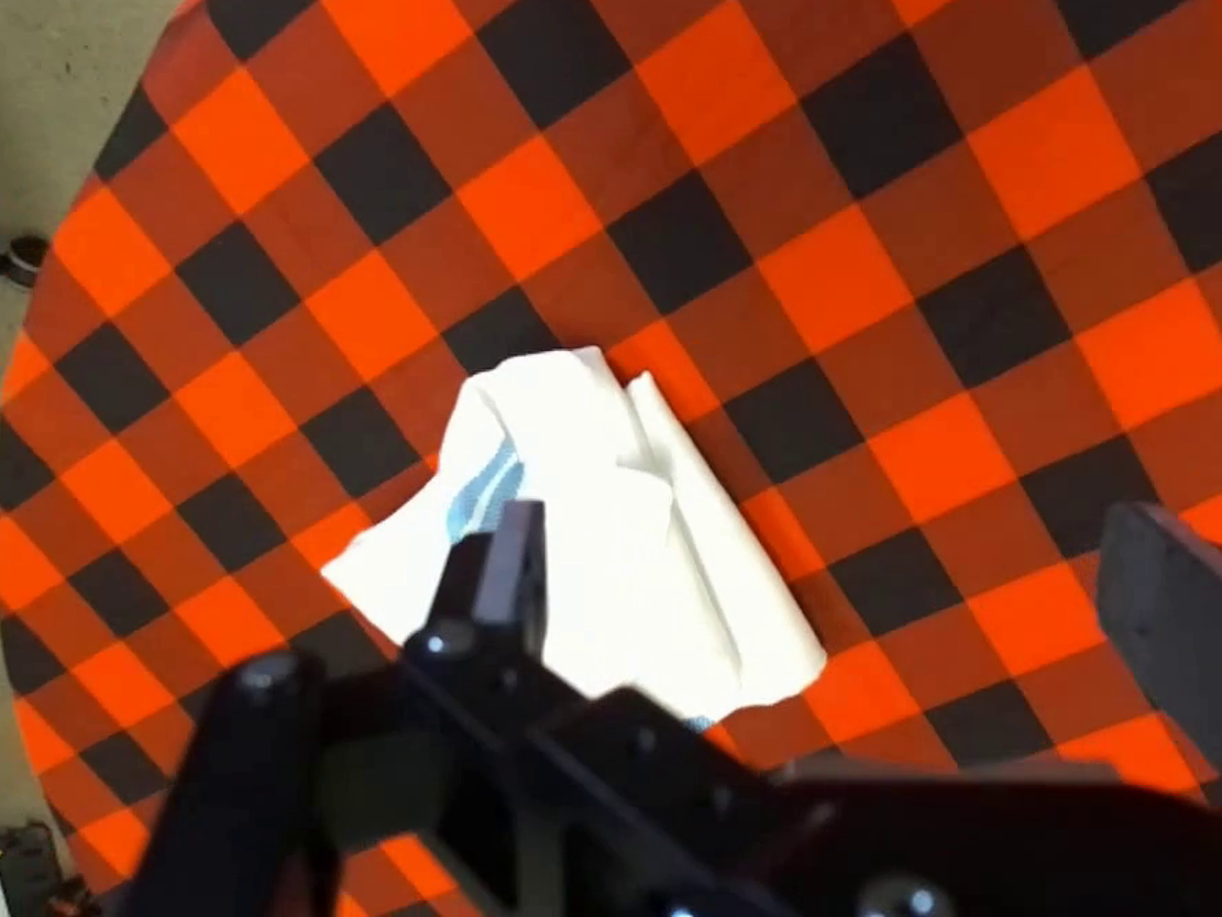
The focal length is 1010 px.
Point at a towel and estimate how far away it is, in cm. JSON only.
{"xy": [679, 625], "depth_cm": 42.2}
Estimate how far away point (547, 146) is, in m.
0.372
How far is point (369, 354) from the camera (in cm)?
42.2
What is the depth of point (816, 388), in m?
0.388
